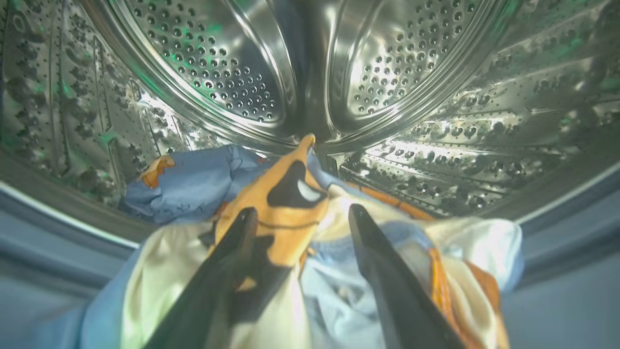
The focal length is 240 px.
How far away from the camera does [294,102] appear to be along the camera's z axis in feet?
1.197

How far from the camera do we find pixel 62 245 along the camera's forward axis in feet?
0.342

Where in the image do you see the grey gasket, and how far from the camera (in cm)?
(48, 251), 9.8 cm

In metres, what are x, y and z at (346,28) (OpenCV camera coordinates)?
(0.044, -0.202, 0.290)

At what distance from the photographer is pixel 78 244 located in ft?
0.364

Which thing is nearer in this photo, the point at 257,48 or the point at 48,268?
the point at 48,268

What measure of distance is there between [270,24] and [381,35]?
0.145 m

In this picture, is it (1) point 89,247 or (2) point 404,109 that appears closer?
(1) point 89,247

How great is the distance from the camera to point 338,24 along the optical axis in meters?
0.285

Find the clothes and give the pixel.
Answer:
(194, 179)

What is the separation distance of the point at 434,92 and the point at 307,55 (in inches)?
7.07

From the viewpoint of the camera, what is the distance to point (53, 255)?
99 millimetres

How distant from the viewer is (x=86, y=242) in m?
0.115

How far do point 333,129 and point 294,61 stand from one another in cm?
11.5

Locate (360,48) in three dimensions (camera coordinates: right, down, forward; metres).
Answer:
(0.065, -0.190, 0.313)

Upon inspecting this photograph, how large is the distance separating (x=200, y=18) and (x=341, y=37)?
18.0 cm

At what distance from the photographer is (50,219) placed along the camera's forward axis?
4.13 inches

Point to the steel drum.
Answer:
(232, 62)

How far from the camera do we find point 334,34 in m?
0.292
